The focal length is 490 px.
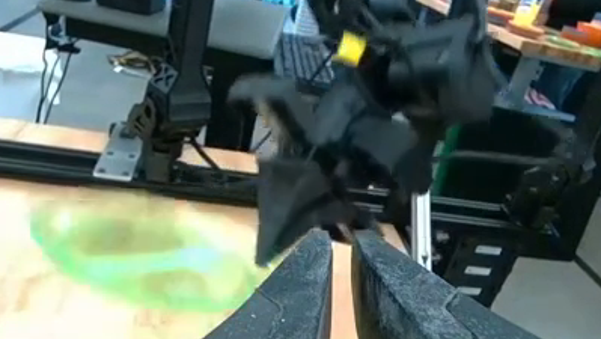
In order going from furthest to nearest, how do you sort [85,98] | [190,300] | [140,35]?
[85,98] → [140,35] → [190,300]

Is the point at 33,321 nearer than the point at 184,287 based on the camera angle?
Yes

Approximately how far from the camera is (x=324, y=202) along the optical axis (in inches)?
14.86

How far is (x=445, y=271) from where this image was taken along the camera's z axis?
2.651 feet

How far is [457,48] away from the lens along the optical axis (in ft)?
1.15

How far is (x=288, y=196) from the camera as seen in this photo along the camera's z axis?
1.187ft

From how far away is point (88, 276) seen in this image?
1.673 feet

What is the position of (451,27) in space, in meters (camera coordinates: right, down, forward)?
(0.112, -0.105, 0.363)

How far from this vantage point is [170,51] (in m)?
0.61

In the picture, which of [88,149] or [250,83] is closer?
[250,83]

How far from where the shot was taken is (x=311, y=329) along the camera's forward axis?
0.07 meters

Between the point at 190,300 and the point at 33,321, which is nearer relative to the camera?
the point at 33,321

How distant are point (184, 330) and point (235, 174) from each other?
0.31 metres

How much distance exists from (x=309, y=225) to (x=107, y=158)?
0.42 m

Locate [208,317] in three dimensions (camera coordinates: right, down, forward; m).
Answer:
(-0.094, 0.151, 0.498)

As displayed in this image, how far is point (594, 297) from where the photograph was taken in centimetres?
229.2

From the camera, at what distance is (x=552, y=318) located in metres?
2.07

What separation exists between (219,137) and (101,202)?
0.39 metres

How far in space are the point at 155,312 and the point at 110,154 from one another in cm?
30.0

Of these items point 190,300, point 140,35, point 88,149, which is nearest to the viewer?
point 190,300

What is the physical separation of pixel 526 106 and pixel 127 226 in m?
2.12

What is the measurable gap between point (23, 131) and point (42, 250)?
0.28 metres

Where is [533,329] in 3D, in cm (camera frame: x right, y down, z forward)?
(95.4, 65.3, 197.8)
